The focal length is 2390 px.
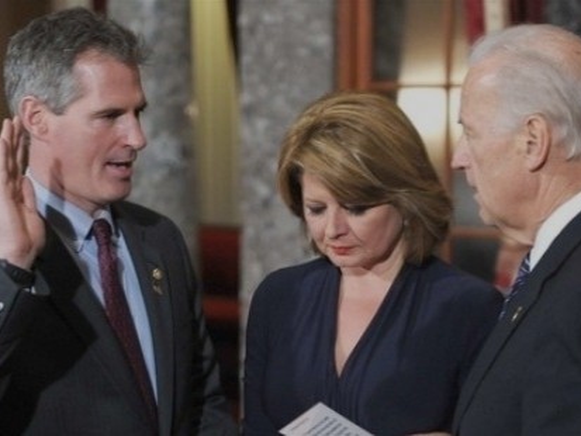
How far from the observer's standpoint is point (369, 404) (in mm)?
4513

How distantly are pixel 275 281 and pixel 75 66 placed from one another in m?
0.93

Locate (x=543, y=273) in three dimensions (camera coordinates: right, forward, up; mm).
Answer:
(355, 3363, -78)

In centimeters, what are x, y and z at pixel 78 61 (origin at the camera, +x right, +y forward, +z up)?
(-37, 410, 27)

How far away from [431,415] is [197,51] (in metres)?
15.8

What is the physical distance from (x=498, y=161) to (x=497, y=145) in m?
0.03

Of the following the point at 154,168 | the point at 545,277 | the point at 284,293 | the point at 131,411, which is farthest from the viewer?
the point at 154,168

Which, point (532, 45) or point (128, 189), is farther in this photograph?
point (128, 189)

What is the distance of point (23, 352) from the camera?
3.96 metres

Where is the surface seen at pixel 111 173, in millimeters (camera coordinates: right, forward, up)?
(-311, 4156, 77)

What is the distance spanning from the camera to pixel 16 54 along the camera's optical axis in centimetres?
413

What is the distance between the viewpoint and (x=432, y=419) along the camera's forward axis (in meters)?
4.51

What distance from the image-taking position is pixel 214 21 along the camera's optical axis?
66.1 ft

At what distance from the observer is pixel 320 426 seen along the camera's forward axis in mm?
4296

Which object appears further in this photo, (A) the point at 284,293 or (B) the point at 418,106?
(B) the point at 418,106

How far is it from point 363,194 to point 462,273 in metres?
0.30

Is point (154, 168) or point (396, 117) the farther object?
point (154, 168)

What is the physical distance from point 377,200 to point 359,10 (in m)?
4.73

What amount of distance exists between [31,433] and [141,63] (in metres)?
0.77

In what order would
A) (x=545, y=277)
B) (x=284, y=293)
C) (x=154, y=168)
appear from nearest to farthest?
(x=545, y=277)
(x=284, y=293)
(x=154, y=168)

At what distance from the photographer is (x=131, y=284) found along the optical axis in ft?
14.2

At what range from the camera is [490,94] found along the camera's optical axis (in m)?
3.40

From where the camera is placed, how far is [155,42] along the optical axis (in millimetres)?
9269
